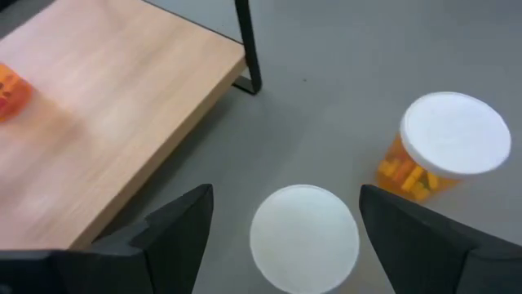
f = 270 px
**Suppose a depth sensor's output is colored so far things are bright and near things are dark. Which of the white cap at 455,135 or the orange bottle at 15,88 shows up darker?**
the white cap

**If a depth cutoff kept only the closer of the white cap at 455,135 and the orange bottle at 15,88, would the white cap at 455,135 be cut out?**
no

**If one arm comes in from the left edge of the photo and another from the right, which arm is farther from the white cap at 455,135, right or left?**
left

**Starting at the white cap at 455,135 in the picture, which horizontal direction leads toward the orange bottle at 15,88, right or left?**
left

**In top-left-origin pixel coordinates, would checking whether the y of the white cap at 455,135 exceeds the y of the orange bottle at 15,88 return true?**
yes

